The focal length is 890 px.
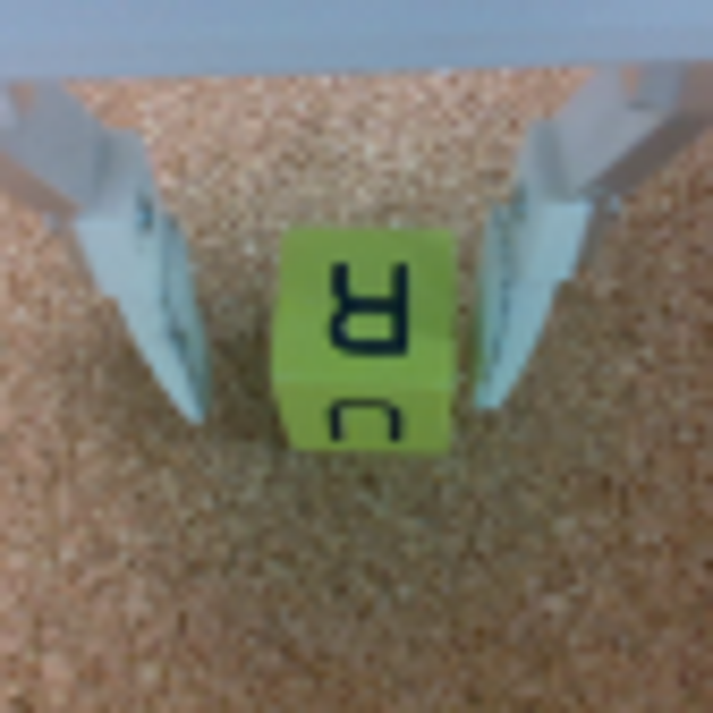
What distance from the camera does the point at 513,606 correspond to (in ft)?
0.59

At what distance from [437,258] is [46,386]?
0.09 metres

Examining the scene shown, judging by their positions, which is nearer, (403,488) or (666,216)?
(403,488)

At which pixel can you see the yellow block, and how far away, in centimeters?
(360, 352), 17.3 centimeters

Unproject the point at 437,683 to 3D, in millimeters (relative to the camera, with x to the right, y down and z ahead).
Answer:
(14, 64, 175)

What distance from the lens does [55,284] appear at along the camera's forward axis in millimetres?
216

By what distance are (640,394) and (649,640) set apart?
0.05 m

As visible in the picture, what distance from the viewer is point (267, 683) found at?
17.5 centimetres

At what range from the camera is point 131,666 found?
176 millimetres

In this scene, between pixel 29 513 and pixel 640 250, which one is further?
pixel 640 250

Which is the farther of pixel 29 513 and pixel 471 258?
pixel 471 258

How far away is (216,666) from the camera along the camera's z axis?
176mm

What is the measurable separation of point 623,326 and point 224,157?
10.9cm

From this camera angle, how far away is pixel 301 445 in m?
0.20

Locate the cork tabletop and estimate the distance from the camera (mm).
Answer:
(360, 598), 182 mm

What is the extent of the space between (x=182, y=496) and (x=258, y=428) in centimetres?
2.2

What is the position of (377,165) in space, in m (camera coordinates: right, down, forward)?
(0.003, -0.050, 0.231)

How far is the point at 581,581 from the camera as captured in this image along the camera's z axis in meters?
0.18

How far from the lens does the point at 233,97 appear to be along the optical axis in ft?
0.79
